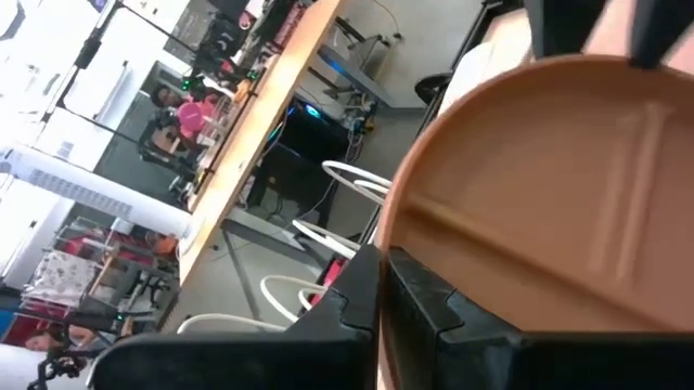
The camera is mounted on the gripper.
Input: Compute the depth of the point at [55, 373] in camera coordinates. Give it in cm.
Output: 296.2
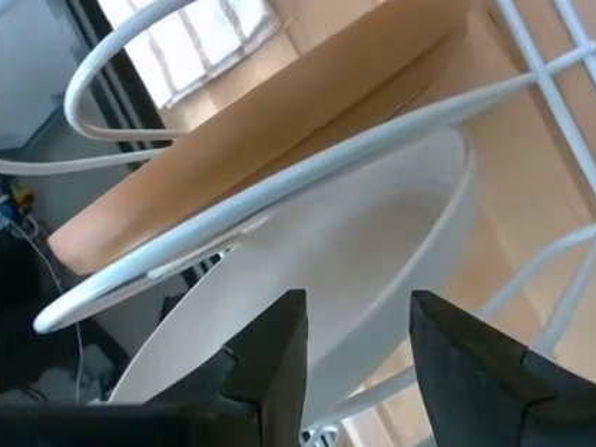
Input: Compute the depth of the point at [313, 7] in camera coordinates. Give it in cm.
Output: 26.2
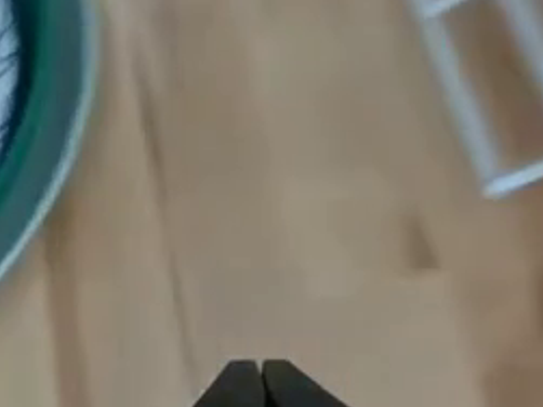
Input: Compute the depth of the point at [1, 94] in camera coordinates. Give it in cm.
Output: 24.1
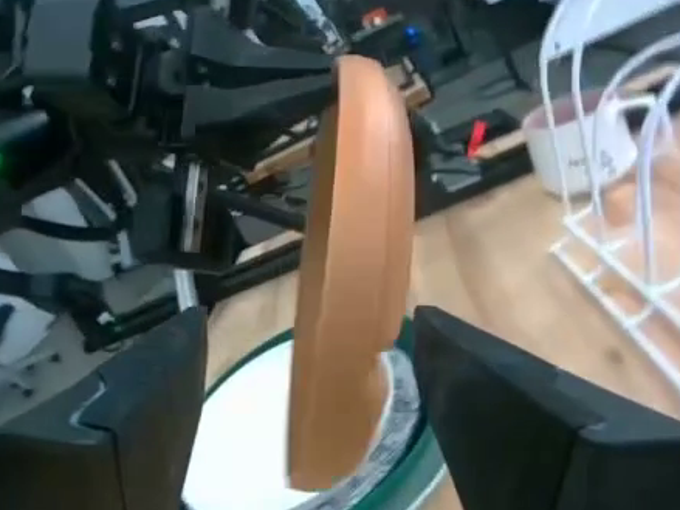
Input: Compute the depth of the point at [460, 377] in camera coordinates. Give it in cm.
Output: 8.9
